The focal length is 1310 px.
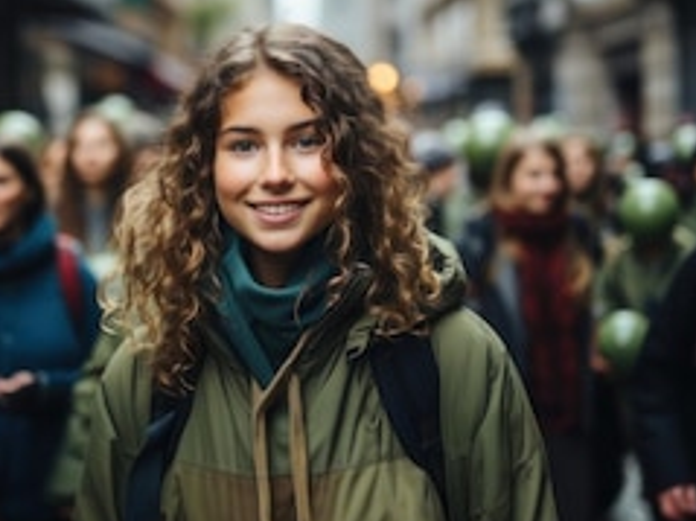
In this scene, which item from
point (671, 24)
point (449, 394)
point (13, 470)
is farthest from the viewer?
point (671, 24)

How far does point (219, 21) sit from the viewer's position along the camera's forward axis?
6060 cm

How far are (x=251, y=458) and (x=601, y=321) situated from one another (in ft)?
11.5

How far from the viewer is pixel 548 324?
16.8ft

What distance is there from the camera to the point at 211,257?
257cm

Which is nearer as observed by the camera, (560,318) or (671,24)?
(560,318)

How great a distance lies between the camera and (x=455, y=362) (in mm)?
2428

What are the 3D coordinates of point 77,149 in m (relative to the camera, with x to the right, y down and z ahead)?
(-1.28, -0.52, 6.14)

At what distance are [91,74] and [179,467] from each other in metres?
27.9

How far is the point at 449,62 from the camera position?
5395cm

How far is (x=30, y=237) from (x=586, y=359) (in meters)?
2.18

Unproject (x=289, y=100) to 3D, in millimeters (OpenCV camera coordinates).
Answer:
(-111, -303, 2466)

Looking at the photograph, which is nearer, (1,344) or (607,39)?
(1,344)

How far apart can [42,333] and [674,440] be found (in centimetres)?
208

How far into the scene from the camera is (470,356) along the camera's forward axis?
96.0 inches

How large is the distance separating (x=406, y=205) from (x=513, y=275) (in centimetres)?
262

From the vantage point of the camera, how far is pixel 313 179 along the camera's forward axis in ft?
8.05

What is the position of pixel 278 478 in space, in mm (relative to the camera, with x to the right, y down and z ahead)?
(-126, 388, 2367)

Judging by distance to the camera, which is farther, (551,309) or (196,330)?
(551,309)

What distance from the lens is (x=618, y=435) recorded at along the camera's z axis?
6.12 m

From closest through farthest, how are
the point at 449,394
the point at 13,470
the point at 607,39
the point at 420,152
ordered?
the point at 449,394 → the point at 13,470 → the point at 420,152 → the point at 607,39

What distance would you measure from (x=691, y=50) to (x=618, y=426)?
17.5 metres

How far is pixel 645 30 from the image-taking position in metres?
24.8
